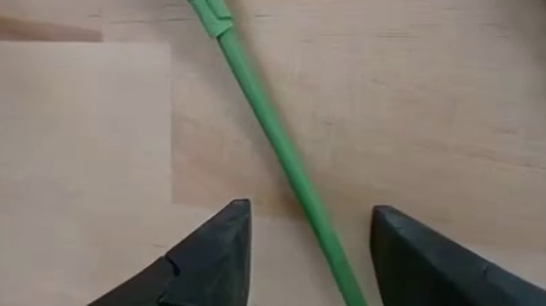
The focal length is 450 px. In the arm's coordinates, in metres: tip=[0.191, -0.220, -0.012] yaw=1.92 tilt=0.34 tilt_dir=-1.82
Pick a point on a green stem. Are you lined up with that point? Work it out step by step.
Green stem: at (230, 46)
Going straight down, the gripper lands at: (320, 224)
Gap right in the picture ≈ -0.019 m
Gap up in the picture ≈ 0.043 m
Picture right, in the arm's axes = (cos(yaw), sin(yaw)) = (cos(1.92), sin(1.92)) = (-0.342, 0.940)
Picture up, in the arm's axes = (-sin(yaw), cos(yaw)) = (-0.940, -0.342)
Move = gap right · picture right + gap up · picture up = -0.019 · (-0.342, 0.940) + 0.043 · (-0.940, -0.342) = (-0.034, -0.033) m
Goal = tip + move = (0.191, -0.220) + (-0.034, -0.033) = (0.157, -0.253) m
Length of the move = √((-0.034)² + (-0.033)²) = 0.047 m
Lined up (within 0.02 m)? 0.047 ≥ 0.02, so no
